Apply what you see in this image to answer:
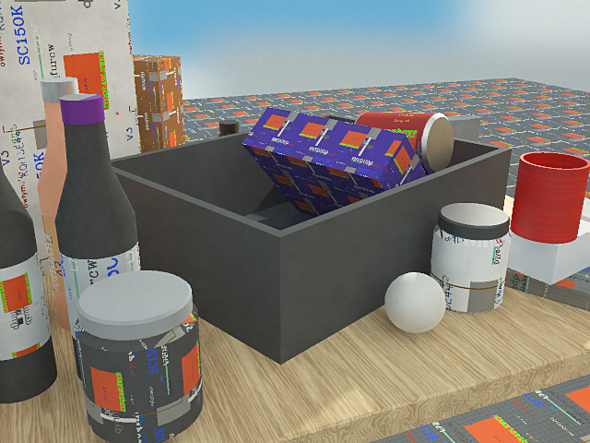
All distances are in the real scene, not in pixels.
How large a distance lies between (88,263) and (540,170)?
16.77 inches

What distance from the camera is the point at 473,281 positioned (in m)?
0.593

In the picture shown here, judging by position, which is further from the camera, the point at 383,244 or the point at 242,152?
the point at 242,152

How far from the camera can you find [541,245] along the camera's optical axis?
0.627m

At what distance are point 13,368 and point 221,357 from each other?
0.168 meters

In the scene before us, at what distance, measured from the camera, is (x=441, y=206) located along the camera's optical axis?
66.3 cm

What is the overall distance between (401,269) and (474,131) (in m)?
2.874

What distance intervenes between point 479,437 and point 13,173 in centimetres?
110.9

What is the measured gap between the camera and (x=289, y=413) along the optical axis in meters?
0.471

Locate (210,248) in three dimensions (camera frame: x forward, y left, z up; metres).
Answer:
(0.561, 0.077, -0.025)

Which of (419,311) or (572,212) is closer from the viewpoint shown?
(419,311)

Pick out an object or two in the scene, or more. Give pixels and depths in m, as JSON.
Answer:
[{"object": "ball", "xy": [415, 303], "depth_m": 0.550}]

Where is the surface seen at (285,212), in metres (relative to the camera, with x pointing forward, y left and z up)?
(0.873, 0.014, 0.013)

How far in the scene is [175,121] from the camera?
807mm

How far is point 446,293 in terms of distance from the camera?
0.610 meters

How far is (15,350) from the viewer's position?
1.532ft

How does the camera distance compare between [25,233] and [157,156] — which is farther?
[157,156]

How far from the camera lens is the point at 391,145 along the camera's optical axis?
2.125 feet
